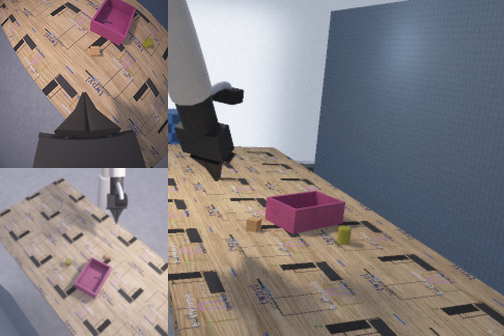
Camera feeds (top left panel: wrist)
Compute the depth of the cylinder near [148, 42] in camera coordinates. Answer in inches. Its depth is about 8.7 in.
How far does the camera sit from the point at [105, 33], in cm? I'd say 22.9 cm.
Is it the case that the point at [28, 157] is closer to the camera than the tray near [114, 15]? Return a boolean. False
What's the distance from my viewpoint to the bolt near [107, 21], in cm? Maybe 24.4 cm.
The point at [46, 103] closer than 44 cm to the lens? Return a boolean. False
